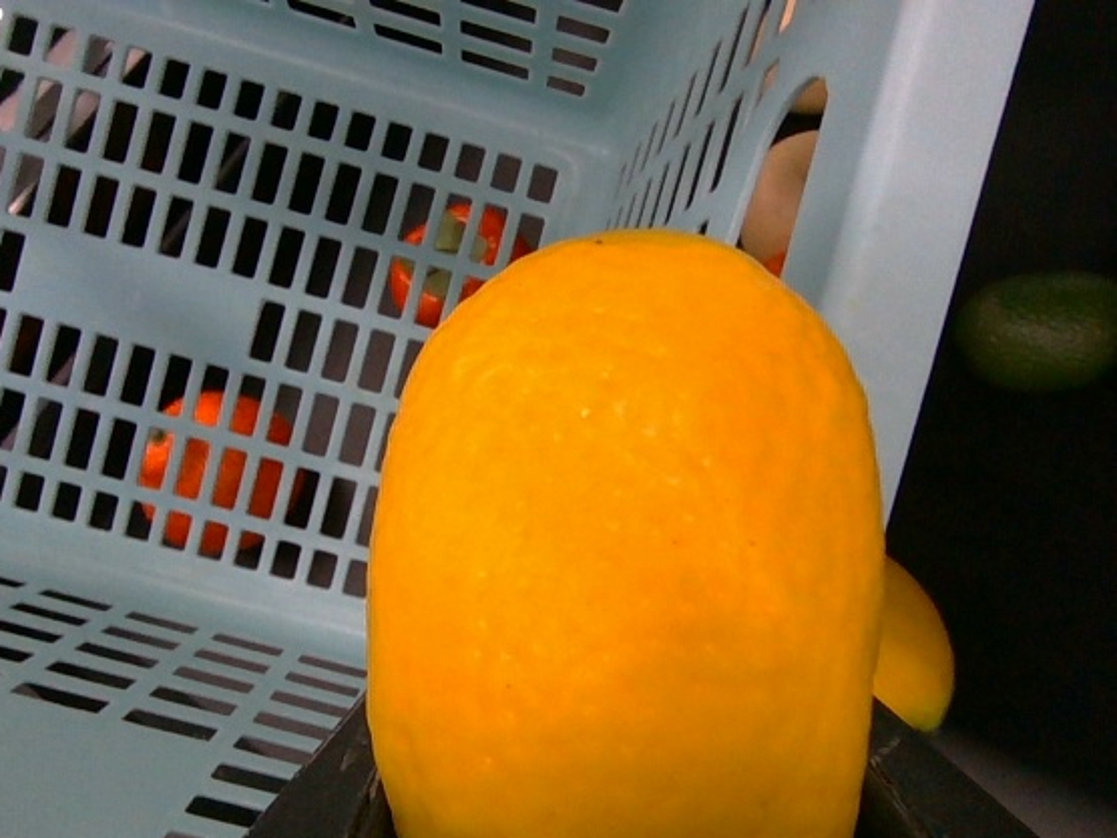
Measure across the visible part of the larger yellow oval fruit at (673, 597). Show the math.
True size ~ 4.5 cm
Endpoints: (370, 593), (880, 601)
Size in the image = sqrt((880 - 370)**2 + (601 - 593)**2) = 510 px
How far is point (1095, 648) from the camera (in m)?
0.36
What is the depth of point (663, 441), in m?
0.06
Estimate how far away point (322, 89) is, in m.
0.29
